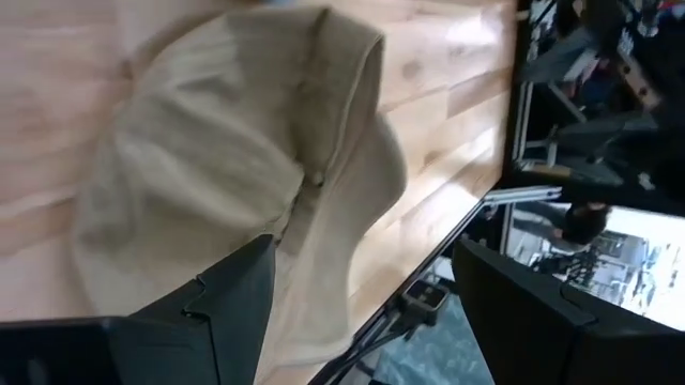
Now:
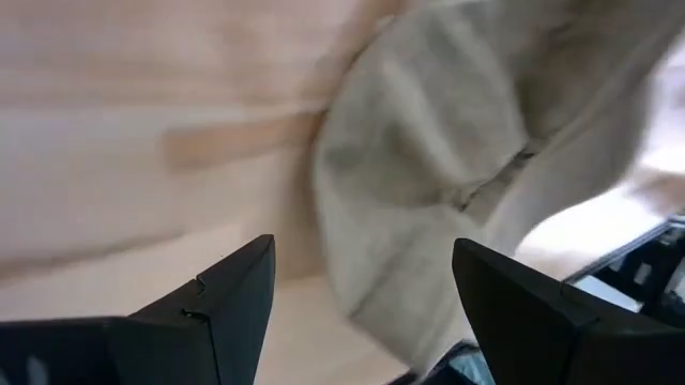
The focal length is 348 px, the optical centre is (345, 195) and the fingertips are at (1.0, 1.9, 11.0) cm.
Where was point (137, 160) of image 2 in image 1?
out of view
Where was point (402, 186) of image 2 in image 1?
[196, 242]
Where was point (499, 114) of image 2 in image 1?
[267, 161]
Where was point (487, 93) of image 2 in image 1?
[247, 147]
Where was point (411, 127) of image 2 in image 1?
[174, 192]
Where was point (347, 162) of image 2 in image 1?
[115, 237]
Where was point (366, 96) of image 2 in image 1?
[114, 176]
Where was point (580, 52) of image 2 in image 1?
[318, 101]
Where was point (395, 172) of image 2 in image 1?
[179, 233]
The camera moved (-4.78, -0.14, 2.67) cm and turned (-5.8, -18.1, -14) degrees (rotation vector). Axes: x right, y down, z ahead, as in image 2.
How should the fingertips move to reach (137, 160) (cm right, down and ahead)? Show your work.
Match in image 1: out of view, so can't triangulate
Depth ≈ 11.8 cm
Right of the camera = (x − centre x) × depth ÷ focal length = (137 − 345) × 11.8 ÷ 348 = -7.1 cm
Down from the camera = (y − centre y) × depth ÷ focal length = (160 − 195) × 11.8 ÷ 348 = -1.2 cm
From the fingertips = (right, down, depth) − fingertips = (-7.1, -1.2, 11.8) − (1.0, 1.9, 11.0) = (-8.1, -3.1, 0.8) cm
Between the fingers? no
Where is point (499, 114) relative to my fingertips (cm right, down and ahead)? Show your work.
Match in image 1: (267, 161)
Lens distortion: small
Corrected for the turn = (267, 161) rotated by (5.8, 18.1, 14) degrees = (392, 121)
Shift in x = 392 − 499 = -107 px
Pixels from centre = 392 − 345 = 47 px
Depth = (focal length × move right − pixels from centre × move ahead) ÷ shift = (348 × (-4.78) − 47 × 2.67) ÷ (-107) = (-1663.44 − 125.49) ÷ (-107) = -1788.93 ÷ (-107) = 16.7 cm
Right of the camera = (x − centre x) × depth ÷ focal length = (499 − 345) × 16.7 ÷ 348 = 7.4 cm
Down from the camera = (y − centre y) × depth ÷ focal length = (114 − 195) × 16.7 ÷ 348 = -3.9 cm
From the fingertips = (right, down, depth) − fingertips = (7.4, -3.9, 16.7) − (1.0, 1.9, 11.0) = (6.4, -5.8, 5.7) cm
Between the fingers? no
